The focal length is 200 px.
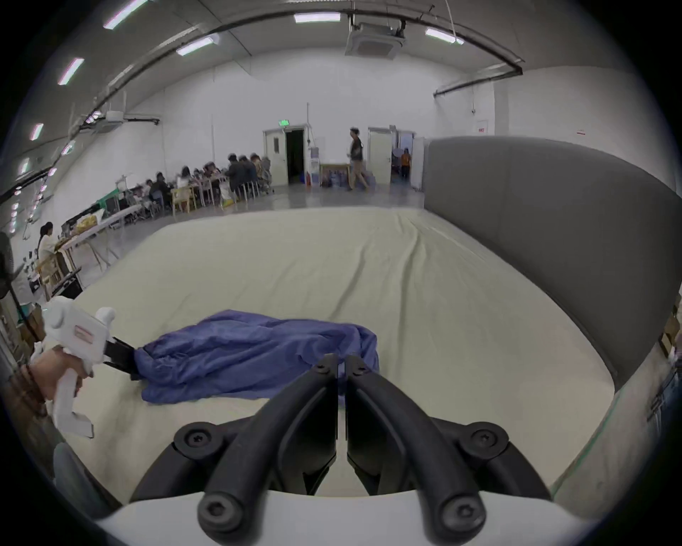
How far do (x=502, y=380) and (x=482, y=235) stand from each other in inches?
28.29

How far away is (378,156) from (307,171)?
100.59 inches

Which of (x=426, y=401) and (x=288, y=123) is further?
(x=288, y=123)

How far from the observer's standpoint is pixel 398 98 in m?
5.167

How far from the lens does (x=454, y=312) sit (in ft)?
1.354

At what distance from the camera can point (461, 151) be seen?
31.28 inches

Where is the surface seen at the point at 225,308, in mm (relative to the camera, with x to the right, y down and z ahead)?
(-274, 83, 424)

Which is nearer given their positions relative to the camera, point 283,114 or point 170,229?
point 170,229

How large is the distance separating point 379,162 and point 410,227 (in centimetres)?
669.6

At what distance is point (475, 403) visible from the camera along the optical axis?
23.0cm

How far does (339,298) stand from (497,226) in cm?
72.5

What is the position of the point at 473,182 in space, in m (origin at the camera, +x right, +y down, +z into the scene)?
(0.629, -0.431, 0.763)

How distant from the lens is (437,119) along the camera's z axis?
5.523m

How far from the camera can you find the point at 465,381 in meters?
0.268

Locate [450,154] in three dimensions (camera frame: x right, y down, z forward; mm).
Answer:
(607, -659, 889)

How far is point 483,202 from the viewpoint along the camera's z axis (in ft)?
2.368

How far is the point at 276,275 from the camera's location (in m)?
0.551

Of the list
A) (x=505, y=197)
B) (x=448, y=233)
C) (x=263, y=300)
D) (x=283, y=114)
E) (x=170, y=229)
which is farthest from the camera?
(x=283, y=114)

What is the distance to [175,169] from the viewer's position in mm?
5378

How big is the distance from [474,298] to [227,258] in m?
0.787

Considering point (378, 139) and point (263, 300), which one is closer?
point (263, 300)

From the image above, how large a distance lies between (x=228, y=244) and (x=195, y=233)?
39.5 cm

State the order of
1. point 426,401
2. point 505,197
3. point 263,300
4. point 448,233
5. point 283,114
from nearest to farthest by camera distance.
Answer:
point 426,401
point 263,300
point 505,197
point 448,233
point 283,114
